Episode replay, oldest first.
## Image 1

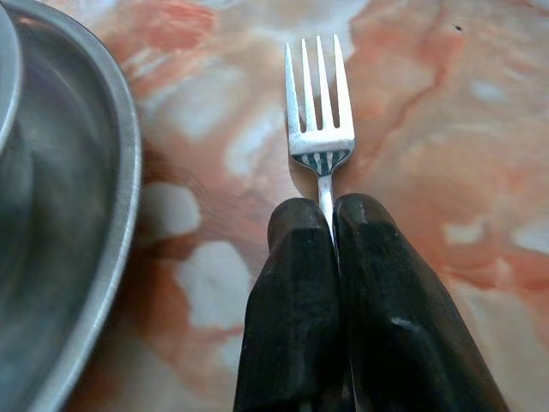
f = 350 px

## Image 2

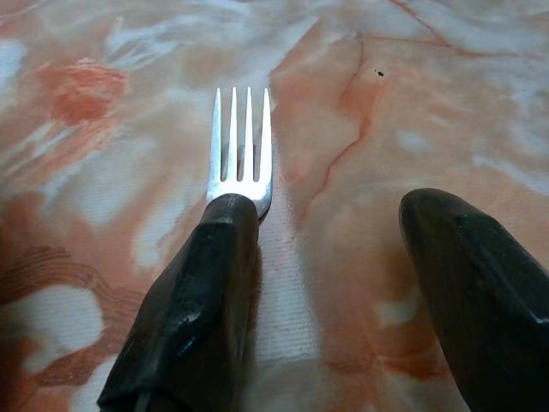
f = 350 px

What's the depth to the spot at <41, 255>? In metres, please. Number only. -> 0.115
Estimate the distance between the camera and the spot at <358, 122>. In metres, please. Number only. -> 0.146
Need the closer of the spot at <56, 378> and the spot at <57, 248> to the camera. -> spot at <56, 378>
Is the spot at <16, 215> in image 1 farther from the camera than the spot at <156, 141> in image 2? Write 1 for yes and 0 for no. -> 0
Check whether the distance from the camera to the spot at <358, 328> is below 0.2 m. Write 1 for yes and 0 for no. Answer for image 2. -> 1
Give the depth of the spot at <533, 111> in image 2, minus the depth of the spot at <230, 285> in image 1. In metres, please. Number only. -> 0.048
